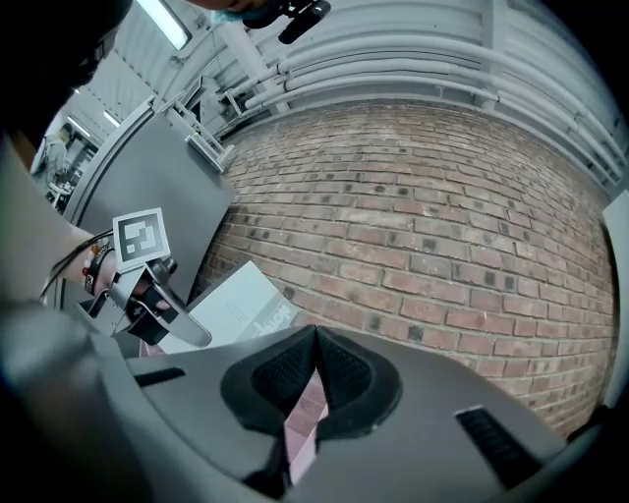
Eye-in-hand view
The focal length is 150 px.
Depth reading at the spot at pixel (268, 302) in centimetres?

23.7cm

Which would the camera see as farther away: the spot at pixel (411, 298) or the spot at pixel (326, 387)?

the spot at pixel (411, 298)

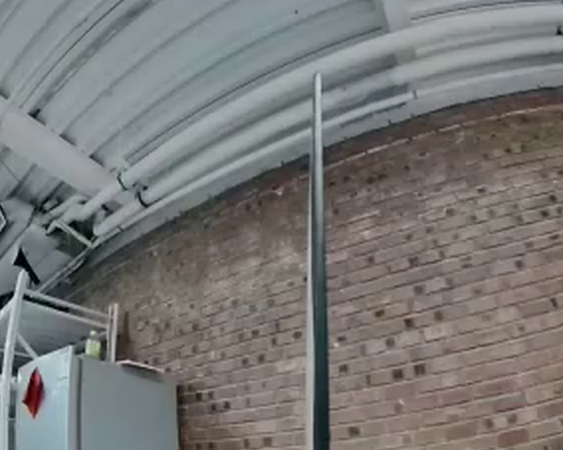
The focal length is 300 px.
Depth reading at the spot at pixel (339, 157) in centimetres?

157.5cm

Which would the camera see as farther away: the spot at pixel (42, 256) or the spot at pixel (129, 330)?

the spot at pixel (42, 256)

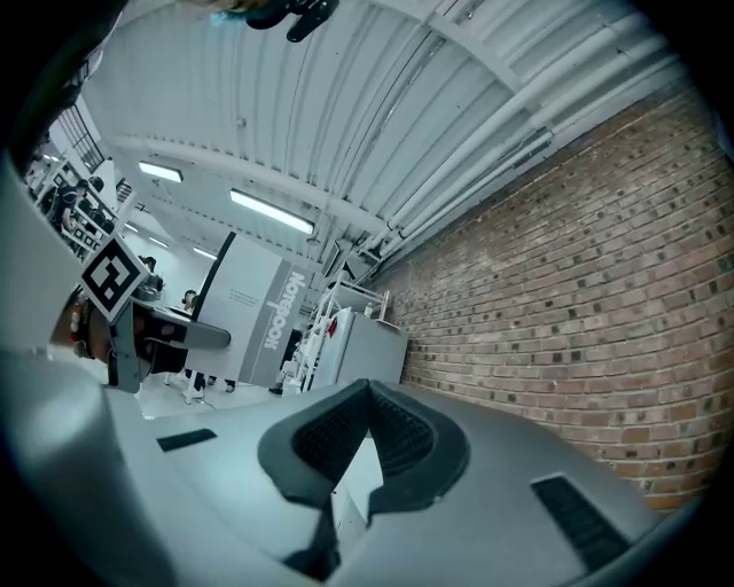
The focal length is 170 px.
Depth reading at the notebook at (257, 310) in centimetres?

21.7cm

Which would the camera see as farther away: the spot at pixel (219, 306) or the spot at pixel (352, 449)?

the spot at pixel (219, 306)

